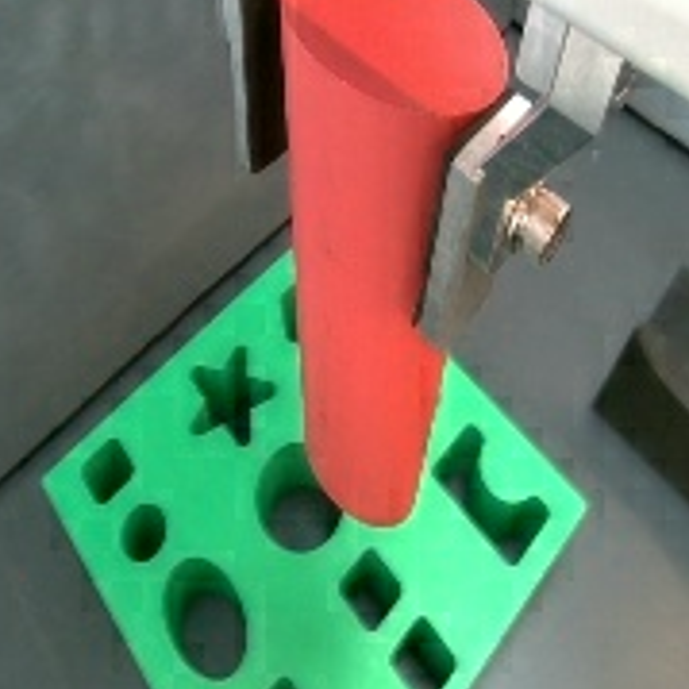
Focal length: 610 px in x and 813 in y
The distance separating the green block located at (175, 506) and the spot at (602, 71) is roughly 310 millimetres.
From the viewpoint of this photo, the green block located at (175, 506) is 352 millimetres away.
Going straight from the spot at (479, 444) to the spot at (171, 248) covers 254 millimetres.
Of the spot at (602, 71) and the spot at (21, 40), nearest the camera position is the spot at (602, 71).
